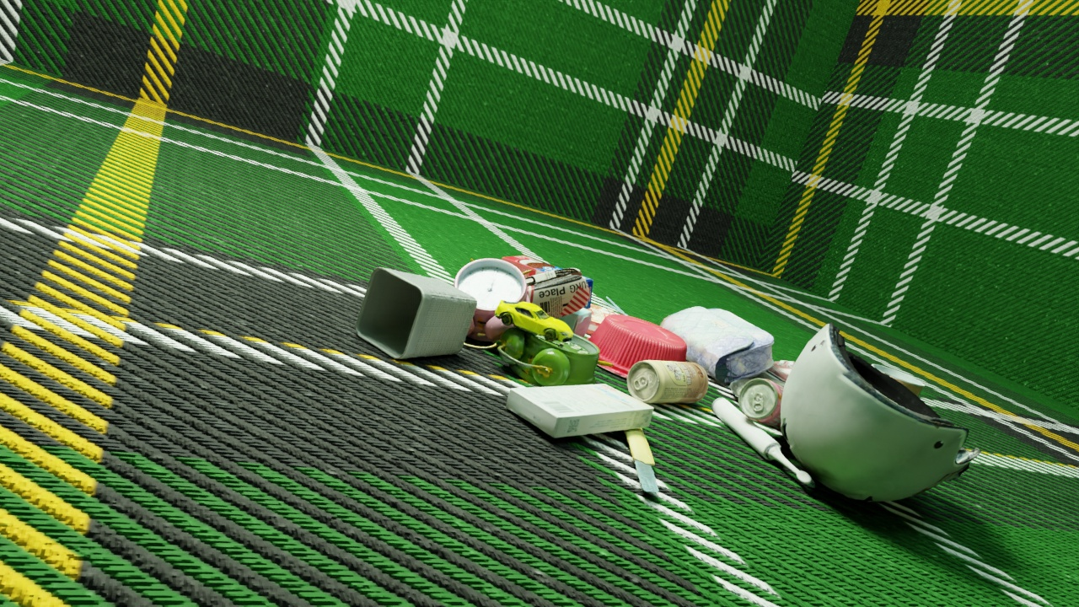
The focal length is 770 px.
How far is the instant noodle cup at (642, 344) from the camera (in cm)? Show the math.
Opposite edges: (591, 341), (685, 342)
Physical size ≈ 14.6 cm
Size in pixels = sqrt((685 - 591)^2 + (342 - 341)^2) = 94 px
Distance from the camera = focal length * physical size / size in pixels = 770 * 14.6 / 94 = 119.6 cm
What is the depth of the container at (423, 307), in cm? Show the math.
Opposite edges: (361, 304), (467, 334)
Physical size ≈ 13.5 cm
Size in pixels = sqrt((467 - 361)^2 + (334 - 304)^2) = 110 px
Distance from the camera = focal length * physical size / size in pixels = 770 * 13.5 / 110 = 94.5 cm
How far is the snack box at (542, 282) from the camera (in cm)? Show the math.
Opposite edges: (502, 258), (592, 283)
Physical size ≈ 17.3 cm
Size in pixels = sqrt((592 - 502)^2 + (283 - 258)^2) = 93 px
Distance from the camera = focal length * physical size / size in pixels = 770 * 17.3 / 93 = 143.2 cm
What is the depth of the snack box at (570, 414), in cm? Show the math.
Opposite edges: (514, 413), (653, 407)
Physical size ≈ 15.7 cm
Size in pixels = sqrt((653 - 514)^2 + (413 - 407)^2) = 139 px
Distance from the camera = focal length * physical size / size in pixels = 770 * 15.7 / 139 = 87.0 cm
